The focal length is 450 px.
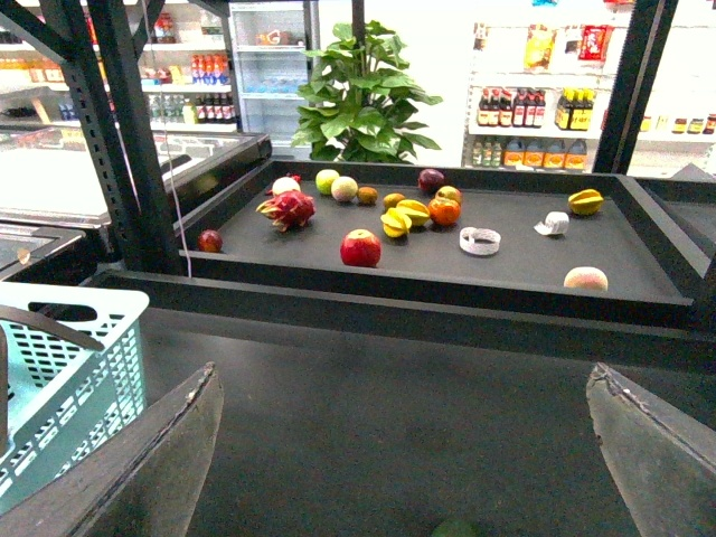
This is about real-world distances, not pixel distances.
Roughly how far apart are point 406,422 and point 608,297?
446mm

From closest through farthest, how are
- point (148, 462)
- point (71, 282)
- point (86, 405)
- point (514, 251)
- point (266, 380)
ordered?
point (148, 462) < point (86, 405) < point (266, 380) < point (71, 282) < point (514, 251)

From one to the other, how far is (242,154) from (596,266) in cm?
119.0

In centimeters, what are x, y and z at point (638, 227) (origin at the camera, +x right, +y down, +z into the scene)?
(73.2, -12.1, 115.7)

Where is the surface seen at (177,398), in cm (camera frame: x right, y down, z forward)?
(-3.4, 2.4, 8.4)

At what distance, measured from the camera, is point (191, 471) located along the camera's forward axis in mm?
84

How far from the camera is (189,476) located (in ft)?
0.273

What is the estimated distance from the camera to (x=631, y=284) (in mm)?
937

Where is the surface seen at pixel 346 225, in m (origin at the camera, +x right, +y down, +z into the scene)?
(-0.035, -0.136, 1.254)

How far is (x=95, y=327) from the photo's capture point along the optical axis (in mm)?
611

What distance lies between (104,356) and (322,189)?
103.9 centimetres

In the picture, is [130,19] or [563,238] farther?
[563,238]

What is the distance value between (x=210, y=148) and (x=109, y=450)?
66.68 inches

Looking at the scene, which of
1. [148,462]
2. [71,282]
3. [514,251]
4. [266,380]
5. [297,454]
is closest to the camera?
[148,462]

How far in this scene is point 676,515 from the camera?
0.244ft

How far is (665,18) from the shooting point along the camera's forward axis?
1.414m

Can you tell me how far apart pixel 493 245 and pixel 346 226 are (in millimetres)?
404

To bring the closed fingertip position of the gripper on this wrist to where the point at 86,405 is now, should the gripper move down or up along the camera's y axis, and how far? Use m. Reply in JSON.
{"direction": "down", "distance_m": 0.129}

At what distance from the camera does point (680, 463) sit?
0.073m

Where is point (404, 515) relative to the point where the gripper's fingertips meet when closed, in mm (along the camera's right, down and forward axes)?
(46, 263, 423)

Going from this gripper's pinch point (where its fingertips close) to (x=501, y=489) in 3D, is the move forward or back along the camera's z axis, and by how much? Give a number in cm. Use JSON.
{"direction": "forward", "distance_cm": 44.8}

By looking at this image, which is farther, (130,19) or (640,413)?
(130,19)

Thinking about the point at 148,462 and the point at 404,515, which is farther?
the point at 404,515

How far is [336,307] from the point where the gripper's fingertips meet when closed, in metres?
0.707

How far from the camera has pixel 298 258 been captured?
3.553ft

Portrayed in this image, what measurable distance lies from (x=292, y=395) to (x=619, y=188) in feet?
3.910

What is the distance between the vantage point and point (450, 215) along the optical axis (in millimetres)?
1208
